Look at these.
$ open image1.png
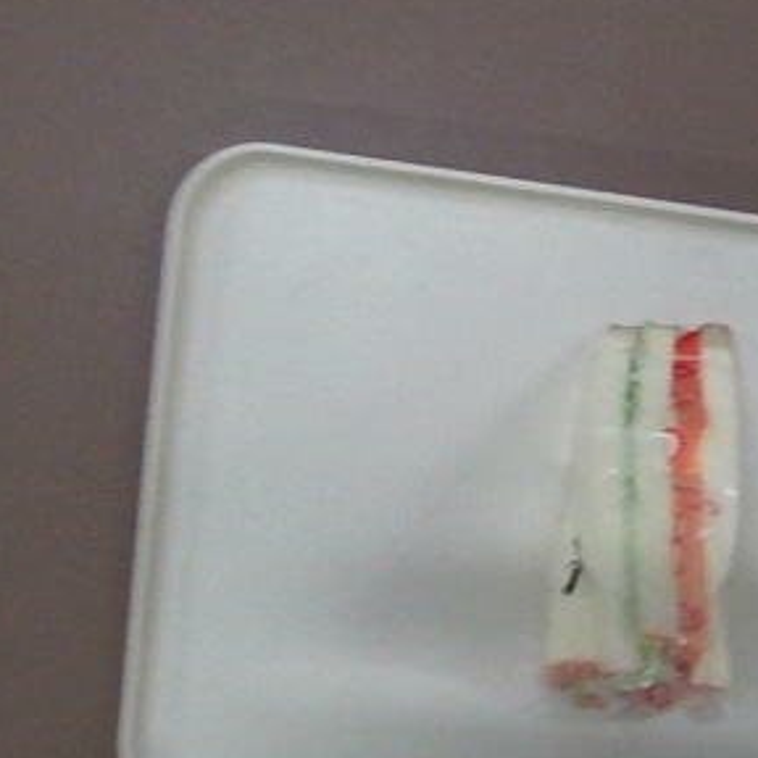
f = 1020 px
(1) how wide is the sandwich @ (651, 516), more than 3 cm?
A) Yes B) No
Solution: A)
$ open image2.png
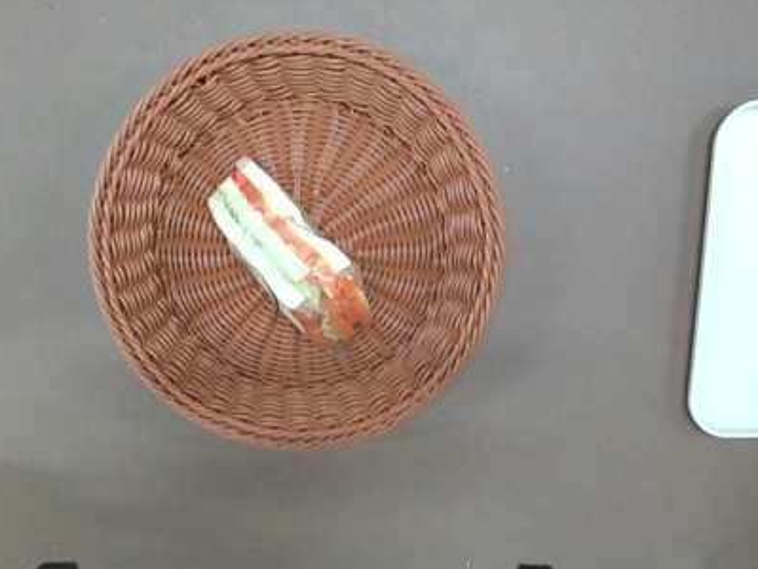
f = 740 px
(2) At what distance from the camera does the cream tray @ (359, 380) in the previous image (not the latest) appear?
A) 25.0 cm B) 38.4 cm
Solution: B)
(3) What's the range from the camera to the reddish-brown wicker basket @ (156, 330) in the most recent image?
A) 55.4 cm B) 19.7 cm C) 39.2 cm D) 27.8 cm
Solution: A)
